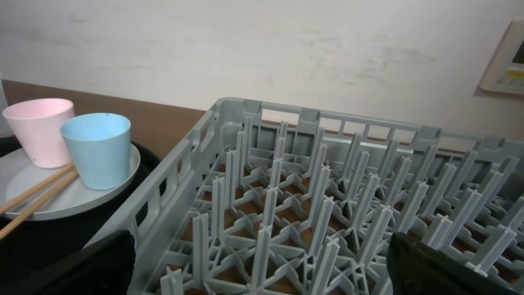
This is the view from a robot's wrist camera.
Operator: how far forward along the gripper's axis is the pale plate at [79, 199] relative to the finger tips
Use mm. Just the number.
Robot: 205
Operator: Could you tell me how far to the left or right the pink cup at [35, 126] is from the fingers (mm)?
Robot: left 292
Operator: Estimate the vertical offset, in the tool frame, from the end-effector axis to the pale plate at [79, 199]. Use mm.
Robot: down 130
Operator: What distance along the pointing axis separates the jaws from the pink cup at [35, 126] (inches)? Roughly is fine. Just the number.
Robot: 10
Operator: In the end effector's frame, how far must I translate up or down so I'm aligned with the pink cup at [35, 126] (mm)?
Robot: down 47
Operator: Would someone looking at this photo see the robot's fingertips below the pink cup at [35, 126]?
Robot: yes
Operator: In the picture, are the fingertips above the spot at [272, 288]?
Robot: yes
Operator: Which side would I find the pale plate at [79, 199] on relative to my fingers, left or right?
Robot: left
